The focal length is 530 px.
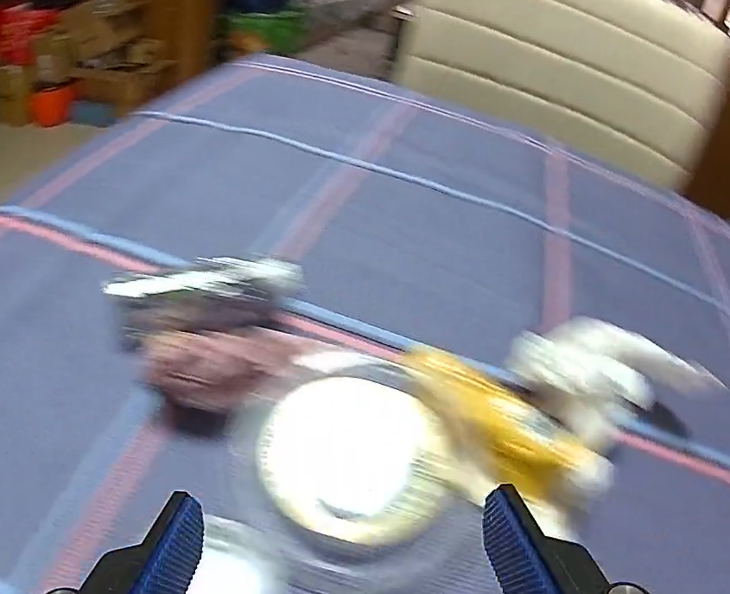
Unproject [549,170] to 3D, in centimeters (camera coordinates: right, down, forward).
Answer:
(16.2, -11.4, 44.0)

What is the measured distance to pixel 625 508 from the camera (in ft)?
0.64

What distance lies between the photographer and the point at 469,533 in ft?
0.57

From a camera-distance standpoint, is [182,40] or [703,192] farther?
[182,40]

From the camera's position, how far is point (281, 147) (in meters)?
0.37

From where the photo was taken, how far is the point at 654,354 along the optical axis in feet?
0.73

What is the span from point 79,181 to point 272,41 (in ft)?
7.92

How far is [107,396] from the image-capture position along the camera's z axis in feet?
0.61

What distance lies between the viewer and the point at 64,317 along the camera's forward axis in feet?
0.70

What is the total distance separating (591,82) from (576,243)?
34.6 centimetres

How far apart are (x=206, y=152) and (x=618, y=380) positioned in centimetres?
29.0

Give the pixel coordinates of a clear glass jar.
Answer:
(351, 498)

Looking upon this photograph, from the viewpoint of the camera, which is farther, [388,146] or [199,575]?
[388,146]

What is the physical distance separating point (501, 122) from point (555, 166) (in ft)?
0.29

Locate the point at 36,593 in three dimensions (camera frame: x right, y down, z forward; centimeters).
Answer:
(-10.3, 9.0, 12.4)

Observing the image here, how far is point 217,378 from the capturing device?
0.17 m

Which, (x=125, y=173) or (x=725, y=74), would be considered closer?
(x=125, y=173)

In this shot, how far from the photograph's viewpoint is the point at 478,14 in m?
0.57

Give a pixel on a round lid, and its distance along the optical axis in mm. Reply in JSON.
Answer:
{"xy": [225, 589], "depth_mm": 140}

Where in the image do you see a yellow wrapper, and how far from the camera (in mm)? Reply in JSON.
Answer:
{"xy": [504, 430], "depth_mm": 183}
